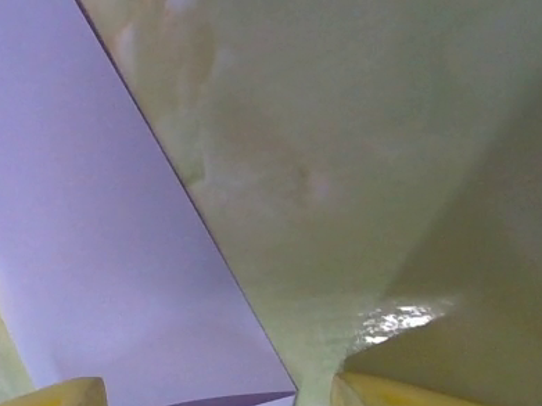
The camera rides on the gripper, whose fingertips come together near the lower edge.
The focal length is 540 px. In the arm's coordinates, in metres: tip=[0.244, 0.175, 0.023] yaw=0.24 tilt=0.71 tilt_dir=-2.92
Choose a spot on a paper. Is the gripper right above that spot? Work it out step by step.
Paper: pixel (115, 288)
Going straight down, the gripper lands at: (259, 362)
Error right in the picture: about -0.039 m
Error up in the picture: about 0.000 m
Picture right, in the arm's axes = (cos(yaw), sin(yaw)) = (cos(0.24), sin(0.24)) = (0.971, 0.238)
Picture up, in the arm's axes = (-sin(yaw), cos(yaw)) = (-0.238, 0.971)
Move = error right * picture right + error up * picture up = -0.039 * (0.971, 0.238) + 0.000 * (-0.238, 0.971) = (-0.038, -0.009) m
New position = tip + move = (0.244, 0.175) + (-0.038, -0.009) = (0.206, 0.166) m
Length of the move = sqrt((-0.038)^2 + (-0.009)^2) = 0.039 m
Lined up (within 0.02 m)? 0.039 >= 0.02, so no
